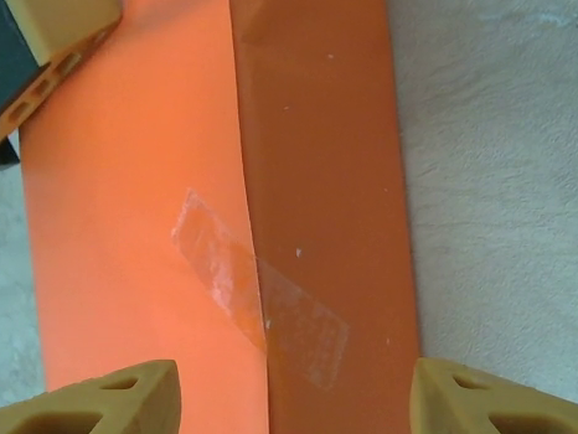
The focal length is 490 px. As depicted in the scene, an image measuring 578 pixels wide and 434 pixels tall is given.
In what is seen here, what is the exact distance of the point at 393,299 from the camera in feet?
0.494

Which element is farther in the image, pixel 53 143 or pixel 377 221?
pixel 53 143

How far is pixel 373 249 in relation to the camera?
0.481 ft

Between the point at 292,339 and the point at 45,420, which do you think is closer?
the point at 45,420

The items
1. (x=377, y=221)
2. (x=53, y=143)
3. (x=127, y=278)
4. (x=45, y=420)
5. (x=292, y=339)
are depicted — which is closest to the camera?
(x=45, y=420)

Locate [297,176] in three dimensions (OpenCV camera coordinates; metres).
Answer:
(0.002, -0.011, 0.131)

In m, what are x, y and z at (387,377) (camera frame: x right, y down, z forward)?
(0.030, 0.048, 0.147)

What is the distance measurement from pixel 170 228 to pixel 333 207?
0.050 m

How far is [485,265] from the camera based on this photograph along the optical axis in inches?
5.70

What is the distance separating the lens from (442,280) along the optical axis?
0.155 meters

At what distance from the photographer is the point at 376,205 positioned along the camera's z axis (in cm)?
14.8

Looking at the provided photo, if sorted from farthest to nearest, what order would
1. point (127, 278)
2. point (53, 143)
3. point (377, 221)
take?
point (53, 143) → point (127, 278) → point (377, 221)

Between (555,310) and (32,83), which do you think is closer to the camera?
(555,310)

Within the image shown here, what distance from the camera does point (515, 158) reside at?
0.136m

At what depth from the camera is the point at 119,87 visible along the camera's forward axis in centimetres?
16.6

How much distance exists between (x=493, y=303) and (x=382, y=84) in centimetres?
7.4

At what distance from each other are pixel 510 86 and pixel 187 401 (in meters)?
0.131

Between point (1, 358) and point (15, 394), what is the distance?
0.048 m

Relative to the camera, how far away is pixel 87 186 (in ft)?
0.599

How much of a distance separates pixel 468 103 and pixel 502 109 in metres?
0.011

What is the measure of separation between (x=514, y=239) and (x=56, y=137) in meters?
0.173

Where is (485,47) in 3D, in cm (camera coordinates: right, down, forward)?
(5.6, -4.9, 13.8)

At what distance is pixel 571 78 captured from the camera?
124 millimetres
